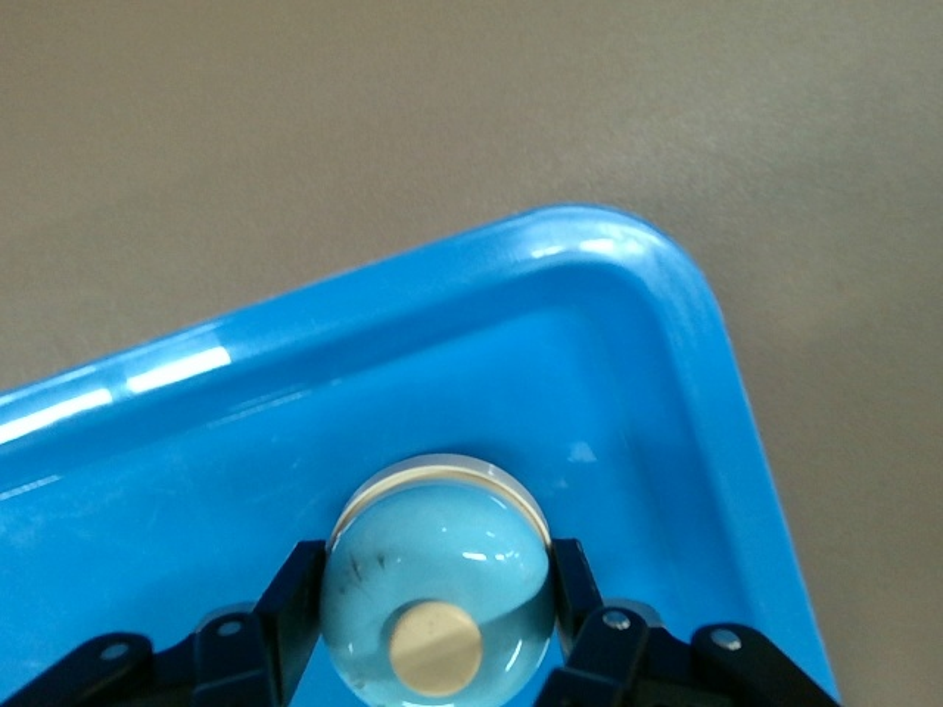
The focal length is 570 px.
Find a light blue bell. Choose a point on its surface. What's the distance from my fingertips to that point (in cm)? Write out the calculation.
Where the fingertips would meet: at (437, 563), depth ≈ 16.4 cm
Light blue bell: at (436, 575), depth ≈ 12.4 cm
Ahead = object depth - fingertip depth = 12.4 - 16.4 = -4.0 cm
Right of the fingertips ≈ 0.2 cm
Down from the fingertips ≈ -1.2 cm
Distance = sqrt(ahead^2 + right^2 + down^2) = sqrt((-4.0)^2 + 0.2^2 + (-1.2)^2) = 4.2 cm
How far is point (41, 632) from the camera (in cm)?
16.9
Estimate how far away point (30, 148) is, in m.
0.164
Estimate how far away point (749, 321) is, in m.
0.168
